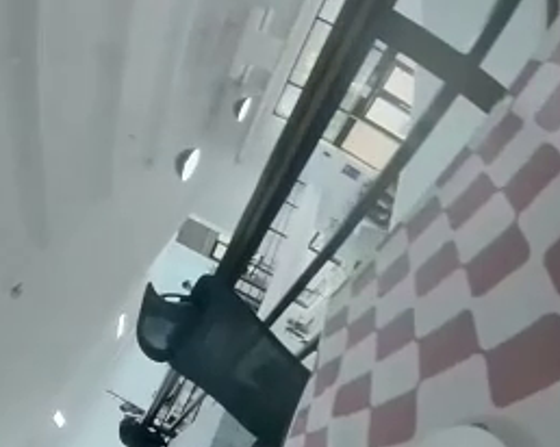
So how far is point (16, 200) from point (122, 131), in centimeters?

About 194.6 centimeters, straight-line.

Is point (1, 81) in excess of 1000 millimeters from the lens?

yes

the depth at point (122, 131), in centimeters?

456.6 centimeters from the camera.

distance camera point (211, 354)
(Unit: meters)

0.954 meters, roughly.

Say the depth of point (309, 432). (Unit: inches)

20.1 inches.

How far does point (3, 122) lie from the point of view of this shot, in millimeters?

2653 millimeters.

